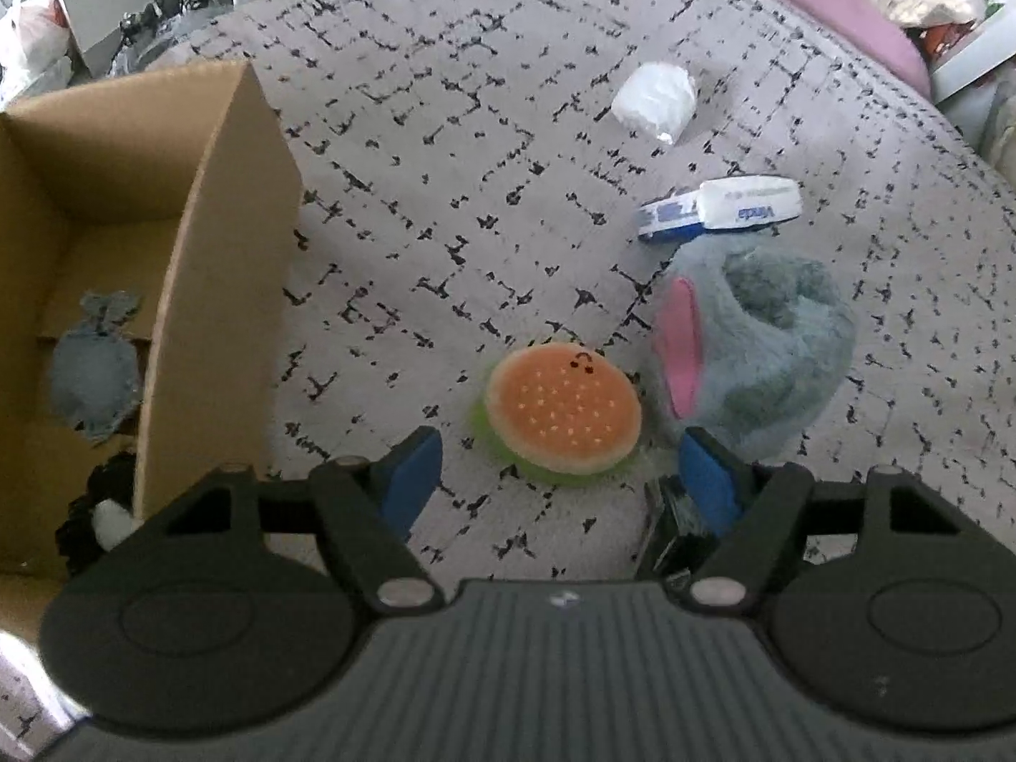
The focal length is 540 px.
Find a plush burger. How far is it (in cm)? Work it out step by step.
Position in the image: (562, 415)
Endpoints: (488, 380), (639, 437)
Apparent size = sqrt((639 - 488)**2 + (437 - 380)**2) = 161 px
Actual size ~ 5.8 cm
Distance from the camera = focal length * actual size / apparent size = 540 * 5.8 / 161 = 19.5 cm
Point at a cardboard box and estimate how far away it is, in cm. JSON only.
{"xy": [210, 290], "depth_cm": 13.3}
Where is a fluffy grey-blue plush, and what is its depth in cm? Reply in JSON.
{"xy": [754, 354], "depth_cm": 16.7}
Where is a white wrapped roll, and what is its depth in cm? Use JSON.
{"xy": [654, 103], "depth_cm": 27.0}
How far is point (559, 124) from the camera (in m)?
0.28
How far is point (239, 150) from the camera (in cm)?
14.8
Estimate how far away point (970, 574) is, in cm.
5.1
